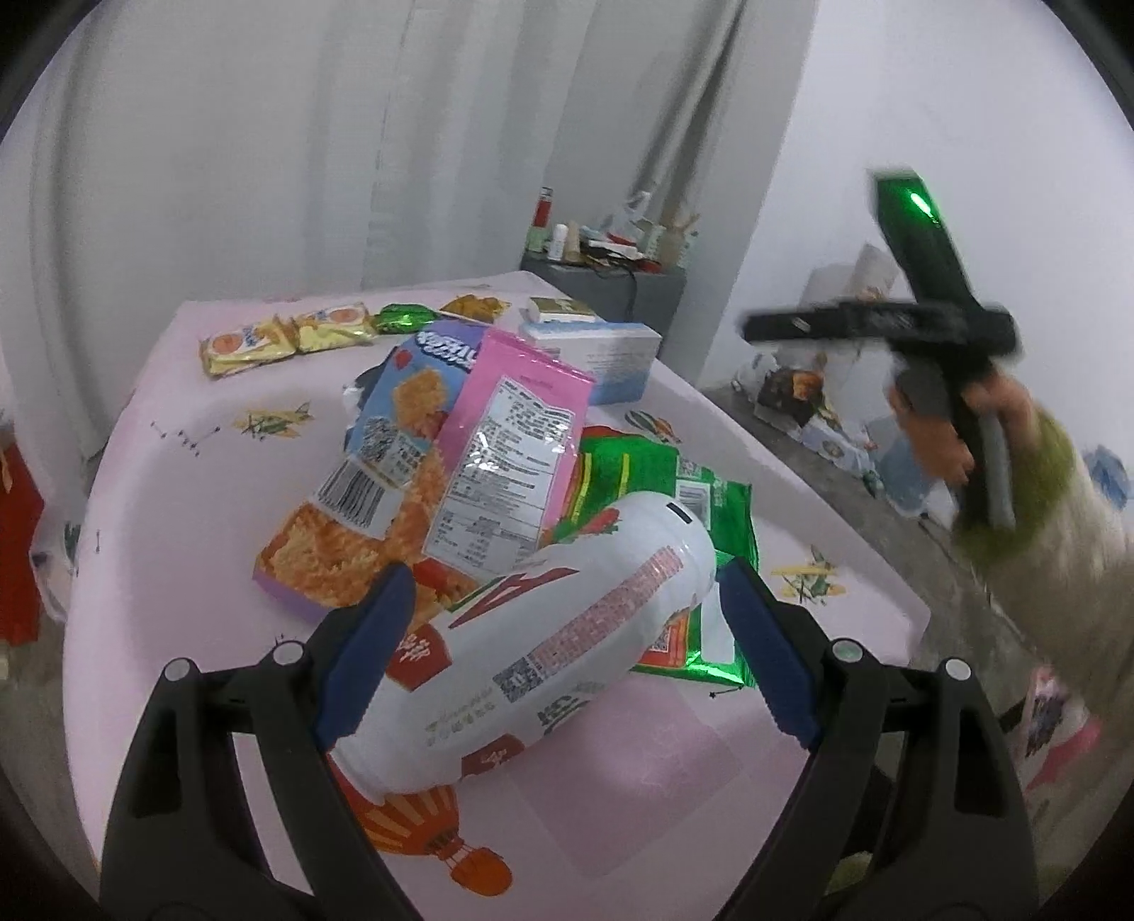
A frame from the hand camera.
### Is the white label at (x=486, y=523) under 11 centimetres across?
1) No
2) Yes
2) Yes

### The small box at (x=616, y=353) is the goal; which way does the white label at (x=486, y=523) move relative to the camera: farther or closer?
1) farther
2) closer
1) farther

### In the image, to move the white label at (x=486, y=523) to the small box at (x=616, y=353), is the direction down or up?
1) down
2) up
2) up

